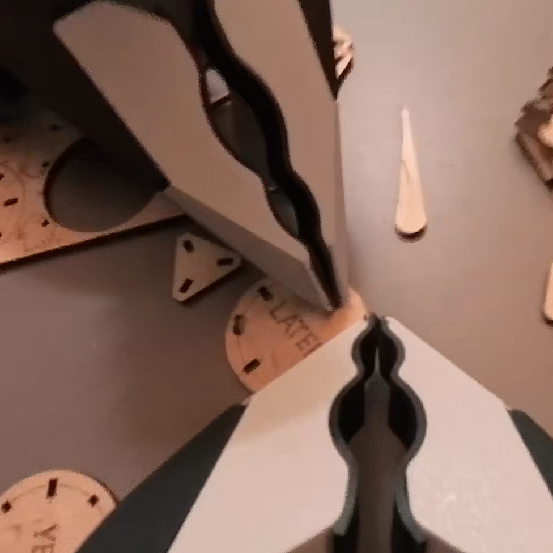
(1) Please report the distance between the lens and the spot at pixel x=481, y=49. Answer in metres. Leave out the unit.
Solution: 0.21
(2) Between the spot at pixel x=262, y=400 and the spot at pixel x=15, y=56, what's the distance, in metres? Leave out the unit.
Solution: 0.10
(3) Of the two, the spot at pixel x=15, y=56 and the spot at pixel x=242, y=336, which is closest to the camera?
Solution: spot at pixel x=15, y=56
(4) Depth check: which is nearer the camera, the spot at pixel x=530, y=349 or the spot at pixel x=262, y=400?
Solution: spot at pixel x=262, y=400
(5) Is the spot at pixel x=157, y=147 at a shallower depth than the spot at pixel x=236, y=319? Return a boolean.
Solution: true
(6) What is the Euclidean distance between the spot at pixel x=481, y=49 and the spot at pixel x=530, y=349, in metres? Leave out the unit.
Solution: 0.14
